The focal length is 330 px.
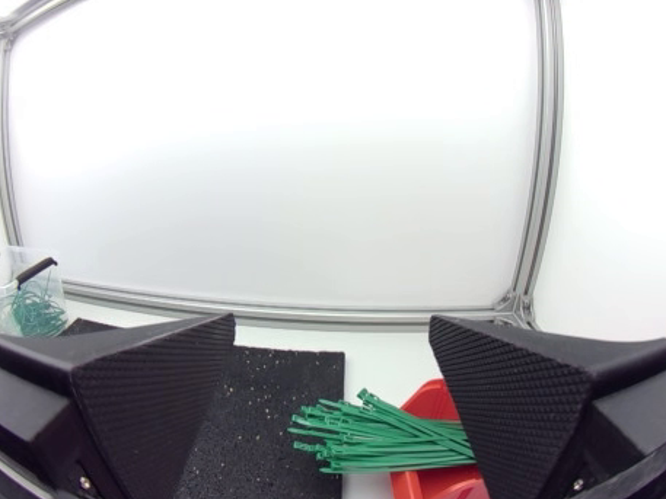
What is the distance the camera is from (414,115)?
53.6cm

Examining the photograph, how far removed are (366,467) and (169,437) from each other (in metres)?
0.28

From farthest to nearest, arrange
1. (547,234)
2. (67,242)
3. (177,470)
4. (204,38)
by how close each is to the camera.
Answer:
(67,242) → (547,234) → (204,38) → (177,470)

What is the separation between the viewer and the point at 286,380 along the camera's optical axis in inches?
19.27

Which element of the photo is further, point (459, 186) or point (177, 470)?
point (459, 186)

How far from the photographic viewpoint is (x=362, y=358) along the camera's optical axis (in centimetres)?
56.6

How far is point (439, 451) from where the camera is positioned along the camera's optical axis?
1.010ft

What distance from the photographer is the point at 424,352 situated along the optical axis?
0.57 meters

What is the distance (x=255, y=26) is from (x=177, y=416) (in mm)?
610

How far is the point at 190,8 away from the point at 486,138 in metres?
0.62

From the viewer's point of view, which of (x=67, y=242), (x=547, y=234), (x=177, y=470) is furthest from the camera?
(x=67, y=242)

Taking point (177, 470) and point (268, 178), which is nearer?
point (177, 470)

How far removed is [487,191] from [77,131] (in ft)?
2.92

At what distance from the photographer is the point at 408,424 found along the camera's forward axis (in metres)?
0.33

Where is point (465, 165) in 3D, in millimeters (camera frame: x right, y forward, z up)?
(244, 562, 154)

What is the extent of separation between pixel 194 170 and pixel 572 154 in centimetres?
69.8

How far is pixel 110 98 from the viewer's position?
0.53m

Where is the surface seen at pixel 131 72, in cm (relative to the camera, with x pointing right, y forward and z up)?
(-40.9, 50.9, 35.5)

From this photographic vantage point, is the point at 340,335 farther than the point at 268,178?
Yes

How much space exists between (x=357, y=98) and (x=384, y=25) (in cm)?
14.5

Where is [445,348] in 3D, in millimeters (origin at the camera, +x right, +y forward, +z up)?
(34, 93, -30)

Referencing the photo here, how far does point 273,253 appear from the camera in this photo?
2.104 feet

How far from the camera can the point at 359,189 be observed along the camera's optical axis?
0.59m
